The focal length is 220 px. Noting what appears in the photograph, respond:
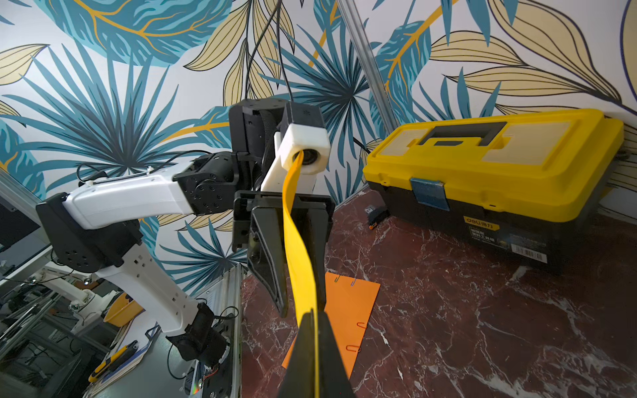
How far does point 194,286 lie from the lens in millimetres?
835

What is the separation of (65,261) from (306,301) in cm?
44.4

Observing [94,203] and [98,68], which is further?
[98,68]

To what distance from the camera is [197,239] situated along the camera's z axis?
30.43 inches

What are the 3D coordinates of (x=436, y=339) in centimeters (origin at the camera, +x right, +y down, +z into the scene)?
(19.7, 21.4, 35.7)

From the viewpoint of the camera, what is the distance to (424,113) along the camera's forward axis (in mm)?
641

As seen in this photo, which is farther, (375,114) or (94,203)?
(375,114)

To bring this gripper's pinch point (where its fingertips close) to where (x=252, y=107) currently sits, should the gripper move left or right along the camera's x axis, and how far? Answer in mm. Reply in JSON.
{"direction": "left", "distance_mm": 66}

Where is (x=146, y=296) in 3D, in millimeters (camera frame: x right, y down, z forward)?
(-305, 172, 410)

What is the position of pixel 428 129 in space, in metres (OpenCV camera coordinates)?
(0.250, -0.135, 0.483)

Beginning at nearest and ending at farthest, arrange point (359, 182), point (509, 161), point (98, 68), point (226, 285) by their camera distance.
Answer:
point (509, 161)
point (98, 68)
point (226, 285)
point (359, 182)

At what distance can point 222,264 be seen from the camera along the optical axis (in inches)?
32.96

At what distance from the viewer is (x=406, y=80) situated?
2.077 feet

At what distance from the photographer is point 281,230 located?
7.70 inches

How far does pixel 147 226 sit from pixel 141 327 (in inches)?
16.35

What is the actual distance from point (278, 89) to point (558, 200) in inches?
25.73

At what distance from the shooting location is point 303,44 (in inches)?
25.99

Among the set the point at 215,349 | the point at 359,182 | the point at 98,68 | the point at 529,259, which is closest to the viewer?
the point at 529,259

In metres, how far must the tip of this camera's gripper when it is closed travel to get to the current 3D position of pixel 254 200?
0.13

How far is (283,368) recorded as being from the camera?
45.2 centimetres

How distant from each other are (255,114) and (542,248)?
0.42 meters

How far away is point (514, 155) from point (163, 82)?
77.1cm

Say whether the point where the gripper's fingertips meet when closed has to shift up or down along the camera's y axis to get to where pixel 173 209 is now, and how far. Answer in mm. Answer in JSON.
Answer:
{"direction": "up", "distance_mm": 33}

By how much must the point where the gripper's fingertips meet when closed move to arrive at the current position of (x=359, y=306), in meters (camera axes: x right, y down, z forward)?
(0.096, 0.163, 0.368)

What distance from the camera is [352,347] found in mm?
412

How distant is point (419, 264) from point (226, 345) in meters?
0.48

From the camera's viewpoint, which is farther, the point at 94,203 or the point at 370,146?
the point at 370,146
